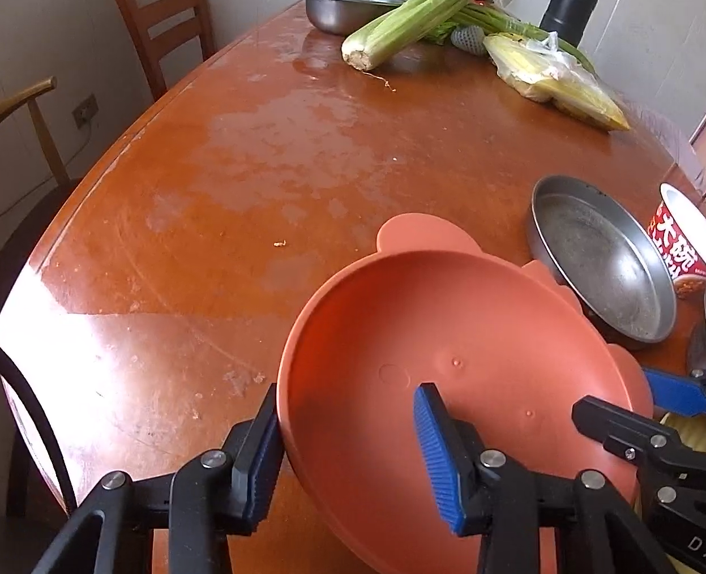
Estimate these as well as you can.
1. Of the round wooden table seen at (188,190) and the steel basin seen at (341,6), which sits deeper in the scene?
The steel basin
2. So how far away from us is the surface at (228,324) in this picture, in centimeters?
About 14.3 cm
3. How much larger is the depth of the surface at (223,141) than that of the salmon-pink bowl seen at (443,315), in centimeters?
About 7.0 cm
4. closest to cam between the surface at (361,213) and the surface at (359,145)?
The surface at (361,213)
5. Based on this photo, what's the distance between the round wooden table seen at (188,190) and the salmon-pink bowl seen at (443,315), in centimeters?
About 15.9 cm
